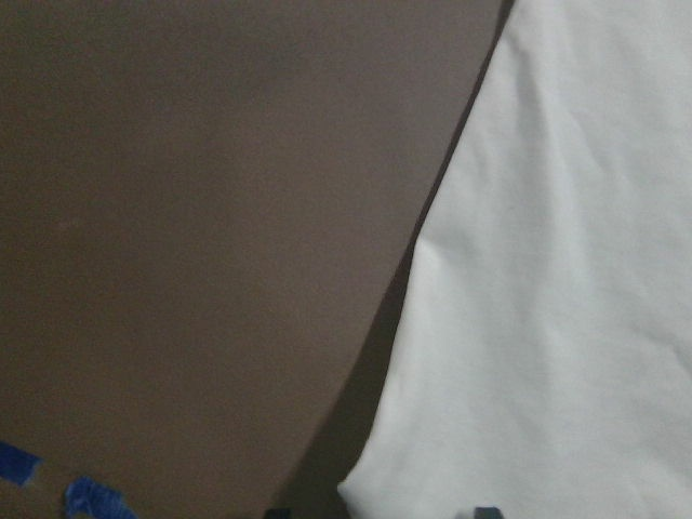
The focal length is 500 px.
measured depth of the spot at x=225, y=152 (m)	0.176
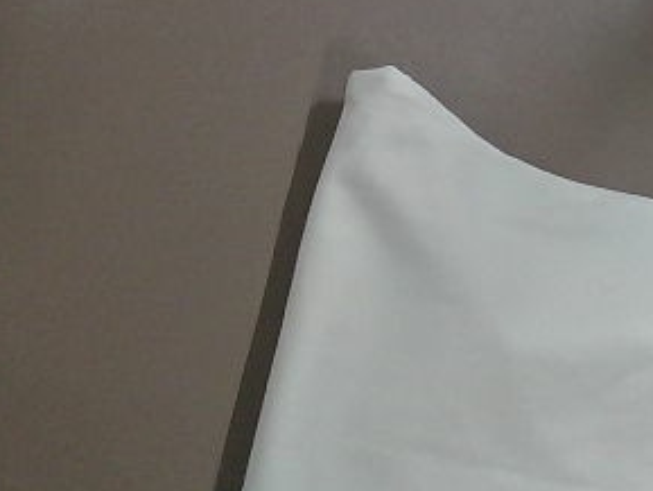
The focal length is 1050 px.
measured depth of the spot at x=566, y=399 (m)	0.387
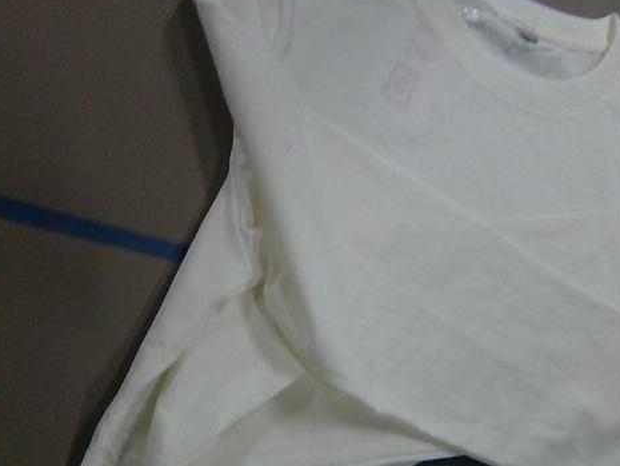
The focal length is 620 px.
measured depth of the spot at x=166, y=254 (m)	0.303
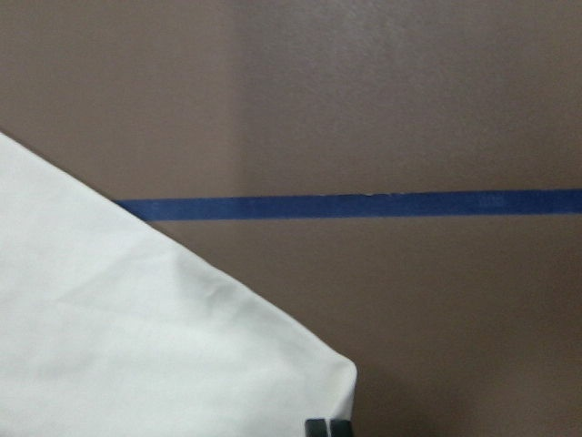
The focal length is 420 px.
measured depth of the spot at x=211, y=129 (m)	0.188
